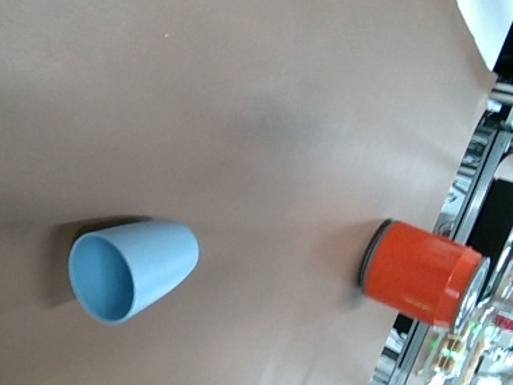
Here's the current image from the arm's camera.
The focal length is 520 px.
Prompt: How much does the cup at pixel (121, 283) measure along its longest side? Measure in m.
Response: Around 0.12 m long.

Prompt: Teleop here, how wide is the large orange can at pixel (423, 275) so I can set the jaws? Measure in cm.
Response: About 22 cm, judging by the image.

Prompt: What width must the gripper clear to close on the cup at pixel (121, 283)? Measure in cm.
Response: Best guess: 7 cm.

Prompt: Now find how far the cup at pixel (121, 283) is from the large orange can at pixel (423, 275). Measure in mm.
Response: ~727 mm

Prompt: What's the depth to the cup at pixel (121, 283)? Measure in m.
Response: Its depth is about 0.46 m.

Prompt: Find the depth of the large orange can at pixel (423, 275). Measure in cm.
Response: Somewhere near 100 cm.

